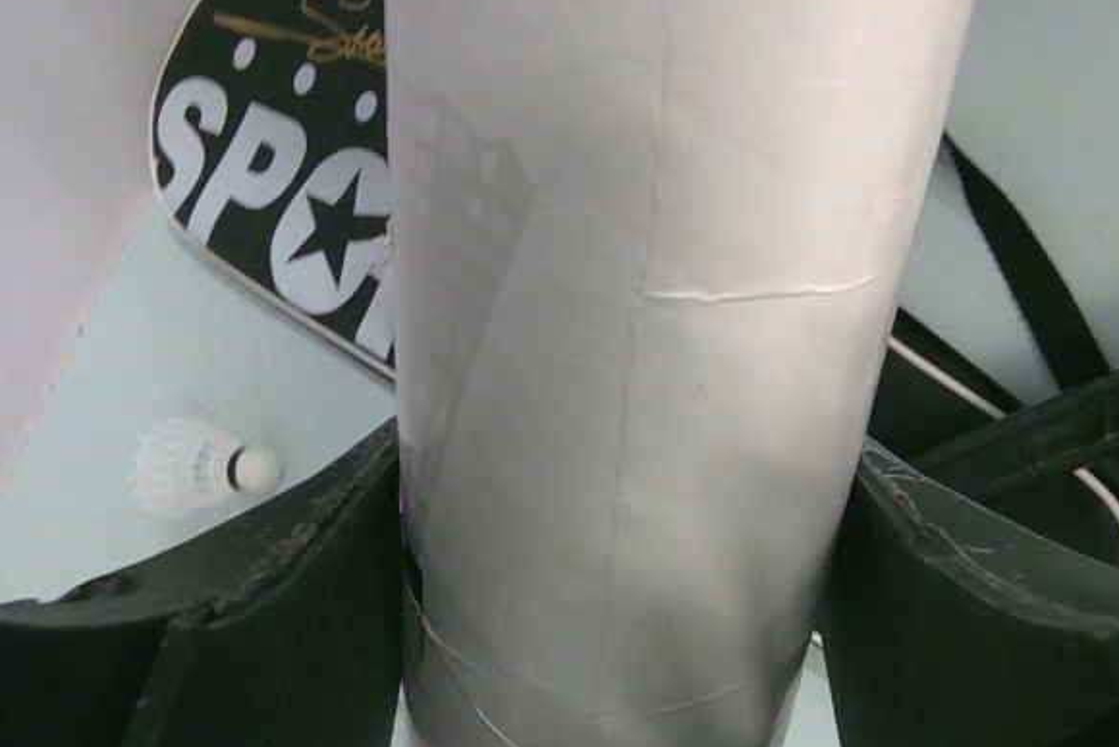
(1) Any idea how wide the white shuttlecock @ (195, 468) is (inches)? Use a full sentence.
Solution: A gripper closing on the white shuttlecock @ (195, 468) needs an opening of about 2.0 in.
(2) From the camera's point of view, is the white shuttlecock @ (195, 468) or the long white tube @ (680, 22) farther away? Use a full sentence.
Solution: Comparing the white shuttlecock @ (195, 468) and the long white tube @ (680, 22), the more distant object is the white shuttlecock.
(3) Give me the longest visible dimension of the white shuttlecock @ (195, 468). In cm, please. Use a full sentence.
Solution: From one end to the other, the white shuttlecock @ (195, 468) is roughly 7.7 cm.
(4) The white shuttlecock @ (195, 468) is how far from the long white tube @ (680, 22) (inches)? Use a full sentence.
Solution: distance from the long white tube @ (680, 22) to the white shuttlecock @ (195, 468) is roughly 20.0 in
